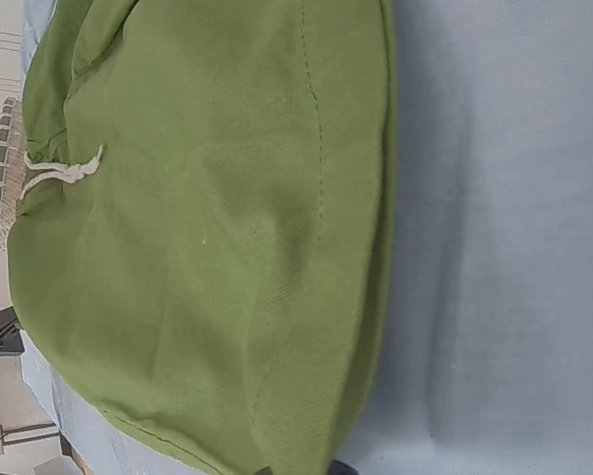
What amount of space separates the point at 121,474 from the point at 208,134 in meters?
0.243

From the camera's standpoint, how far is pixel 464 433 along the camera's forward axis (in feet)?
0.257

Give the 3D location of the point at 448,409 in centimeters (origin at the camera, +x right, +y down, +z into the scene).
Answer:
(3.4, 3.8, 8.2)

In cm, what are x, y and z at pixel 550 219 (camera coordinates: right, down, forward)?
(4.6, -0.4, 6.6)

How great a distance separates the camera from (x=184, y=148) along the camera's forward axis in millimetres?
161

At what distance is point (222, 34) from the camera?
0.462 ft

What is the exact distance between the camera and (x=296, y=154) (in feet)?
0.375

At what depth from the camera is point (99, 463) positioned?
282 millimetres

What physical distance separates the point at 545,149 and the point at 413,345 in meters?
0.052

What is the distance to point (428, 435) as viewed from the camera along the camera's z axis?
85mm

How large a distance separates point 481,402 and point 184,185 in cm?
13.3

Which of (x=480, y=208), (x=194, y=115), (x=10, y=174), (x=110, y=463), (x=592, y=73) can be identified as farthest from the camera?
(x=10, y=174)

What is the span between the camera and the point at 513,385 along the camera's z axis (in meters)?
0.071

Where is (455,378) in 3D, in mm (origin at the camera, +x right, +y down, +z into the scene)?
(35, 31, 81)

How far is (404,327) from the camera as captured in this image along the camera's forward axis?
0.092m

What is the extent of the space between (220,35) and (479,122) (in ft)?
0.347

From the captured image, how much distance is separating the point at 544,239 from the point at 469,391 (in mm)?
36

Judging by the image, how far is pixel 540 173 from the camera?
0.068m

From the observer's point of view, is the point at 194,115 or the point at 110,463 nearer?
the point at 194,115

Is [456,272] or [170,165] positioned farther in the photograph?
[170,165]

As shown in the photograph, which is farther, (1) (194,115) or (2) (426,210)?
(1) (194,115)

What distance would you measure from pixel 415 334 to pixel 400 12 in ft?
0.263

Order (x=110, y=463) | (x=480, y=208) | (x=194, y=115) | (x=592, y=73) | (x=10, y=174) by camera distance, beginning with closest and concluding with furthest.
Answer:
(x=592, y=73) < (x=480, y=208) < (x=194, y=115) < (x=110, y=463) < (x=10, y=174)
